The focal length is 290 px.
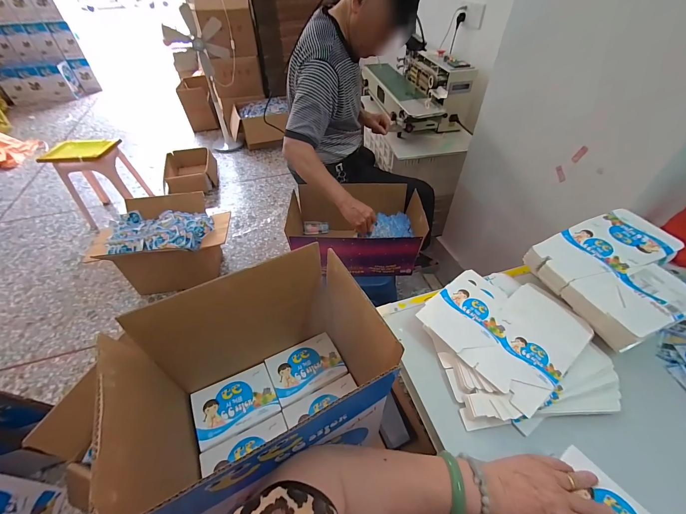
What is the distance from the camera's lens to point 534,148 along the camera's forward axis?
3.135 ft

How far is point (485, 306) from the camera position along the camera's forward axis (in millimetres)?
595

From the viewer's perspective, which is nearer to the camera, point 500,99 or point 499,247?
point 500,99

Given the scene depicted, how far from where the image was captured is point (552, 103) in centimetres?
86.7

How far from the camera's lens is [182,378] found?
50.8 cm

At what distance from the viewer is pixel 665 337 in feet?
1.965

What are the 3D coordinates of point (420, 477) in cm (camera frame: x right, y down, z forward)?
(9.2, 26.2, 34.5)

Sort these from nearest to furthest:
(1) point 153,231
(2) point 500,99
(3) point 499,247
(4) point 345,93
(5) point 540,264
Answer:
(5) point 540,264
(4) point 345,93
(2) point 500,99
(3) point 499,247
(1) point 153,231

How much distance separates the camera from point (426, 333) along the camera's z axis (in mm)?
596

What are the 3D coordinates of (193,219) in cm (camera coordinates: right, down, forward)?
(-73.3, -18.2, 142.2)

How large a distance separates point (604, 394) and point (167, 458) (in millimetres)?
700

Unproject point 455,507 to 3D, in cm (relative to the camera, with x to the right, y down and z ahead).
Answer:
(13.3, 29.6, 34.3)

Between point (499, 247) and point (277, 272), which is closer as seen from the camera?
point (277, 272)

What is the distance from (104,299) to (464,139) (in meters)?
1.950

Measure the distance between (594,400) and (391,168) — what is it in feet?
3.771

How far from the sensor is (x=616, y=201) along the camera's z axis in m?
0.772

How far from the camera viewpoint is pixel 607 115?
2.424 feet

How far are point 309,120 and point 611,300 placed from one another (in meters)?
0.843

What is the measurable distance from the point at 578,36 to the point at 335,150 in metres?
0.758

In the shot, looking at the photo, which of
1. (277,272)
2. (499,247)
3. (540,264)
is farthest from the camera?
(499,247)

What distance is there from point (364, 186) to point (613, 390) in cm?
91.8

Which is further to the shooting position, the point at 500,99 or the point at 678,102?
the point at 500,99

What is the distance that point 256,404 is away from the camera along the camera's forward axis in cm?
53.8
